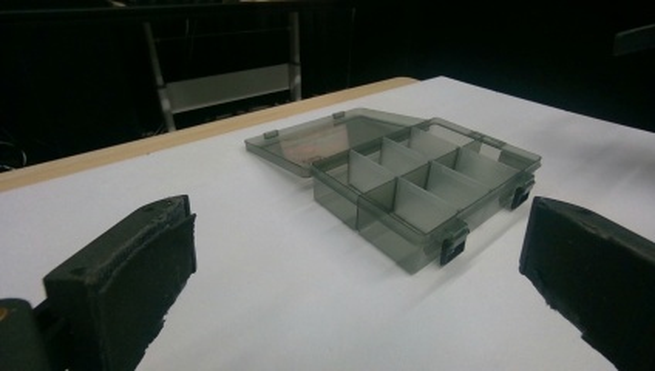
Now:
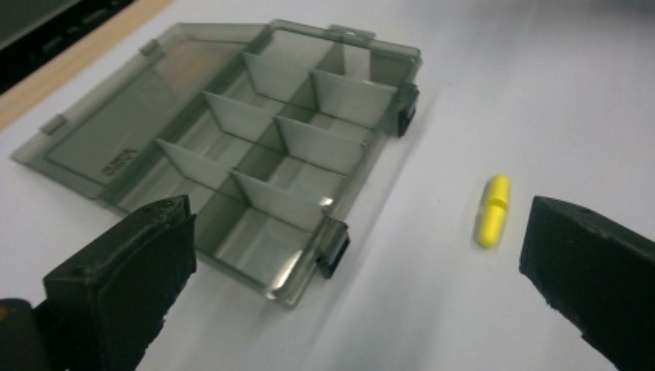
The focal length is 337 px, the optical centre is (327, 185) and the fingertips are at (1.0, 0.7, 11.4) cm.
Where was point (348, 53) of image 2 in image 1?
[483, 148]
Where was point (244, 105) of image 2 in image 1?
[410, 151]
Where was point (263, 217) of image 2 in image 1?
[397, 221]
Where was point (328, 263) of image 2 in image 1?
[447, 253]
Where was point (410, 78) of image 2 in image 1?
[529, 170]
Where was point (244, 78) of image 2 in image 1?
[405, 142]
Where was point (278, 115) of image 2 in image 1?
[433, 160]
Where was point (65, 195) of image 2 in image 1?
[268, 170]
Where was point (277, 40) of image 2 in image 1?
[432, 130]
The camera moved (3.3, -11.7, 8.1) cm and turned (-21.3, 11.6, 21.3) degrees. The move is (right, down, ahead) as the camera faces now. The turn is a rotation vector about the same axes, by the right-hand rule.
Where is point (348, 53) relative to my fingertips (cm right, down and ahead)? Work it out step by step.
Match in image 1: (483, 148)
Lens distortion: small
Corrected for the turn = (483, 148) rotated by (21.3, -11.6, -21.3) degrees = (374, -30)
Shift in y = -30 - 53 = -83 px
Pixels from centre = -30 - 185 = -215 px
Depth = (focal length * move down - pixels from centre * move ahead) / shift = (337 * (-11.7) - (-215) * 8.1) / (-83) = (-3942.9 - (-1741.5)) / (-83) = -2201.4 / (-83) = 26.5 cm
Right of the camera = (x - centre x) * depth / focal length = (348 - 327) * 26.5 / 337 = 1.7 cm
Down from the camera = (y - centre y) * depth / focal length = (53 - 185) * 26.5 / 337 = -10.4 cm
From the fingertips = (right, down, depth) - fingertips = (1.7, -10.4, 26.5) - (1.0, 0.7, 11.4) = (0.7, -11.1, 15.1) cm
Would the fingertips close on that exact spot? no
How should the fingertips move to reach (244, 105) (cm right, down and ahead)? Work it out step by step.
Match in image 1: (410, 151)
Lens distortion: small
Corrected for the turn = (410, 151) rotated by (21.3, -11.6, -21.3) degrees = (302, -1)
Shift in y = -1 - 105 = -106 px
Pixels from centre = -1 - 185 = -186 px
Depth = (focal length * move down - pixels from centre * move ahead) / shift = (337 * (-11.7) - (-186) * 8.1) / (-106) = (-3942.9 - (-1506.6)) / (-106) = -2436.3 / (-106) = 23.0 cm
Right of the camera = (x - centre x) * depth / focal length = (244 - 327) * 23.0 / 337 = -5.7 cm
Down from the camera = (y - centre y) * depth / focal length = (105 - 185) * 23.0 / 337 = -5.5 cm
From the fingertips = (right, down, depth) - fingertips = (-5.7, -5.5, 23.0) - (1.0, 0.7, 11.4) = (-6.7, -6.2, 11.6) cm
Would the fingertips close on that exact spot? no
